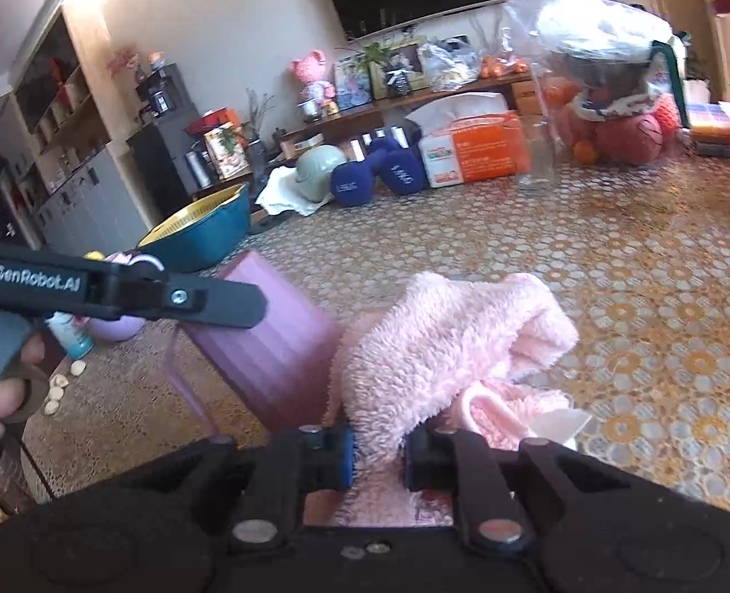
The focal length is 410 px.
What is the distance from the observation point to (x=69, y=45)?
2223 millimetres

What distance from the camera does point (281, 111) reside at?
2287 mm

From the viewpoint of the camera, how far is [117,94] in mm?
2545

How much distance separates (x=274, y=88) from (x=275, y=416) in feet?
8.085

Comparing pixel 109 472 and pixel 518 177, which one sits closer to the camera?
pixel 109 472

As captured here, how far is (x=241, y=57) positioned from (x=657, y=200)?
2509 millimetres

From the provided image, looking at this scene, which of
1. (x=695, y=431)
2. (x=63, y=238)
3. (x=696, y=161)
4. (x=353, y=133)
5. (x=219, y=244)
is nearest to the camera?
(x=695, y=431)

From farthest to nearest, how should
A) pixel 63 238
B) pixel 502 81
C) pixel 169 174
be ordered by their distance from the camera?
pixel 63 238
pixel 169 174
pixel 502 81

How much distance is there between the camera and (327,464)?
91 mm

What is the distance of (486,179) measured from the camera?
1.642 feet

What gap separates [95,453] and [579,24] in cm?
65.0

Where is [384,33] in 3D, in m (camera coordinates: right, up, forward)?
(0.085, 1.302, 1.761)

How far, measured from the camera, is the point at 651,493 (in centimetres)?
5.4

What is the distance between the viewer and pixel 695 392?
16.2 centimetres

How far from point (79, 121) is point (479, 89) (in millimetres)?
3289

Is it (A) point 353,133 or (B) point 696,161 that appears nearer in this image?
(B) point 696,161

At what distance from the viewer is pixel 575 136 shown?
45.0 centimetres

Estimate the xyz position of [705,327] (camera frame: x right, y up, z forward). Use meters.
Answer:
(0.207, -0.017, 0.191)

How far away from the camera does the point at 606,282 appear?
0.860 feet

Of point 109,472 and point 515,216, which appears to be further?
point 515,216

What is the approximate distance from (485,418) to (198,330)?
12.4 centimetres

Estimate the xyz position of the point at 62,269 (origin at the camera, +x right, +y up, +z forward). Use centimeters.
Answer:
(-9.7, 1.0, 10.8)

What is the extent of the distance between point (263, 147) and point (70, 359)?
6.991 ft
